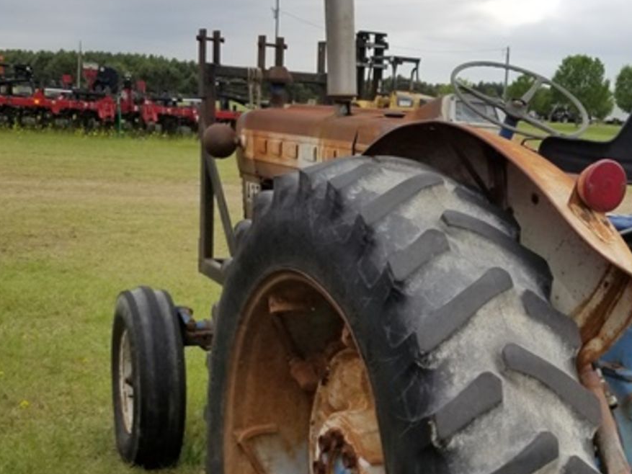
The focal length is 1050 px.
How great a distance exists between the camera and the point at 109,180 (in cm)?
1714

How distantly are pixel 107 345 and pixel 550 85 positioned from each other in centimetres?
372

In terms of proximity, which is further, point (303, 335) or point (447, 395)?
point (303, 335)

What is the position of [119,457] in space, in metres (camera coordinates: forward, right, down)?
(4.50, -0.83, 0.94)

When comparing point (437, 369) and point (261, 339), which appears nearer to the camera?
point (437, 369)

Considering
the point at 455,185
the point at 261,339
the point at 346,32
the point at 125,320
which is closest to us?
the point at 455,185

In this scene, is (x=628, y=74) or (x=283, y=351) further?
(x=628, y=74)

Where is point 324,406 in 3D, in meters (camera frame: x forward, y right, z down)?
(2.61, 0.02, 0.42)

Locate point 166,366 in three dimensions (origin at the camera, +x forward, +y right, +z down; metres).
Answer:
(4.20, -0.59, 0.51)

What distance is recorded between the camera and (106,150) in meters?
22.8

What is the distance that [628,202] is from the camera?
267 cm

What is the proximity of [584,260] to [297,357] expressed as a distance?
0.96 m

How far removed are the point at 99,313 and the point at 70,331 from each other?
2.01 ft

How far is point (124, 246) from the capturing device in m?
10.6

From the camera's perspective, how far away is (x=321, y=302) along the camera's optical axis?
103 inches

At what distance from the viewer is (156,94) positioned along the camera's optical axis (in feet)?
97.0

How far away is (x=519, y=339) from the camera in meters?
1.80

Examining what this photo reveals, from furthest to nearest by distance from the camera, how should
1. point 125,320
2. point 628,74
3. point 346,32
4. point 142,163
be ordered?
1. point 628,74
2. point 142,163
3. point 125,320
4. point 346,32

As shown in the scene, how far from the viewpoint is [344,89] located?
364cm

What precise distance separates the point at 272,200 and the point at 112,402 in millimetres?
2908

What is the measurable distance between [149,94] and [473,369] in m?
27.9

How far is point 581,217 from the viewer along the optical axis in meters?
1.97

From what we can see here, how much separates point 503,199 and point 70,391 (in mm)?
3772
